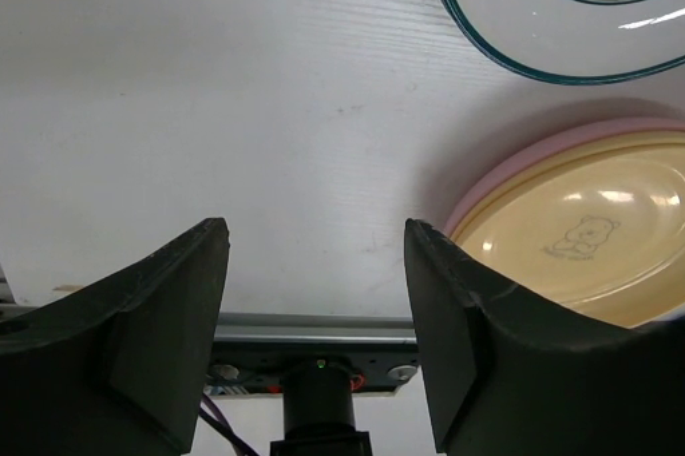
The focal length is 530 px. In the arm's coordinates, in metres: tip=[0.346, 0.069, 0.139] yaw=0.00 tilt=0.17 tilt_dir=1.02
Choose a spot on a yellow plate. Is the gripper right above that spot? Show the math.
Yellow plate: pixel (618, 232)
Spot straight below the gripper: (295, 24)
Offset right in the picture ≈ 0.212 m
Offset up in the picture ≈ -0.161 m
Picture right, in the arm's axes = (cos(yaw), sin(yaw)) = (cos(0.00), sin(0.00)) = (1.000, 0.000)
Picture up, in the arm's axes = (-sin(yaw), cos(yaw)) = (0.000, 1.000)
Move = offset right · picture right + offset up · picture up = 0.212 · (1.000, 0.000) + (-0.161) · (0.000, 1.000) = (0.212, -0.161) m
Goal = tip + move = (0.346, 0.069) + (0.212, -0.161) = (0.558, -0.092) m
Distance to move = √(0.212² + (-0.161)²) = 0.266 m
Lined up (within 0.02 m)? 0.266 ≥ 0.02, so no
